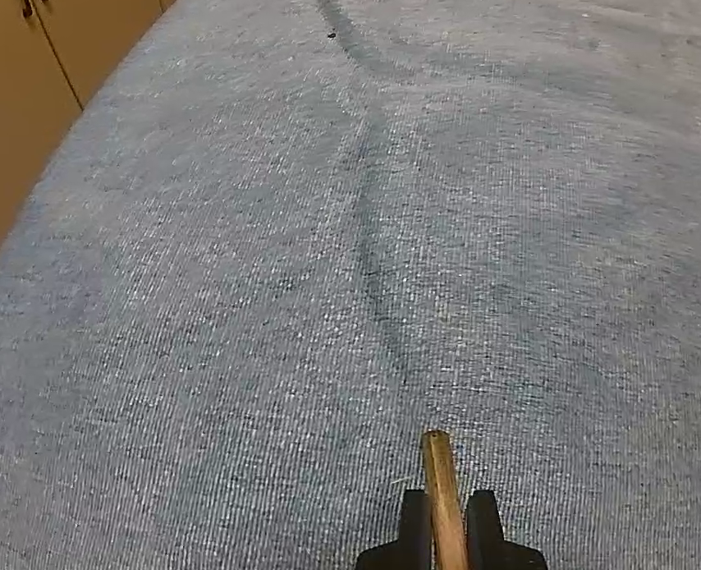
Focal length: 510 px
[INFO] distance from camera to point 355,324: 5.4 in
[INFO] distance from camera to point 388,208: 6.3 in
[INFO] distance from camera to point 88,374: 5.3 in
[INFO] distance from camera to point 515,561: 3.2 in
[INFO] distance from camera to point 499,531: 3.6 in
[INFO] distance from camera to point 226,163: 6.8 in
